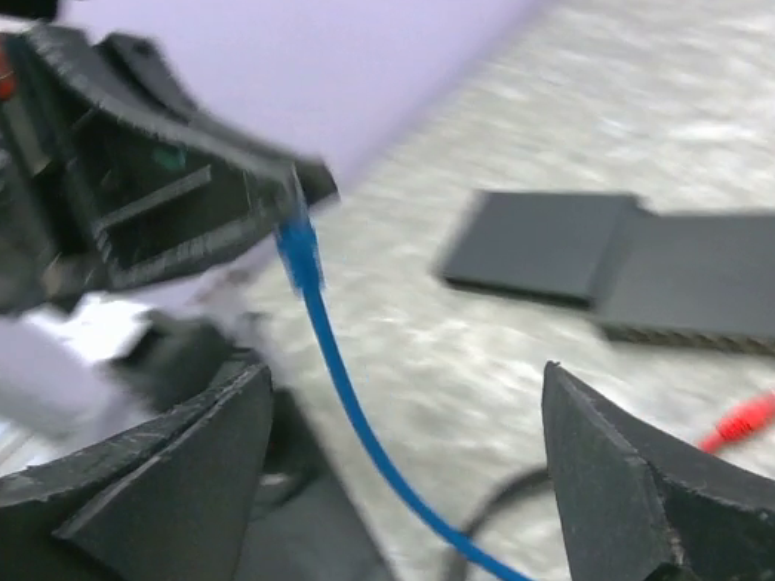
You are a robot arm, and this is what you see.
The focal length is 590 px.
### For someone being photographed and looking back at this camera, is the switch at pixel x=680, y=273 on their right or left? Format: JSON
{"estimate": "left"}

### To separate the switch at pixel x=680, y=273 from the gripper, is it good advice to move the switch at pixel x=680, y=273 toward the camera image's right? Format: JSON
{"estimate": "yes"}

### If the two vertical halves of the frame changed places, would the red plug at pixel x=740, y=423 be found to the right of the centre line? Format: JSON
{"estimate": "no"}

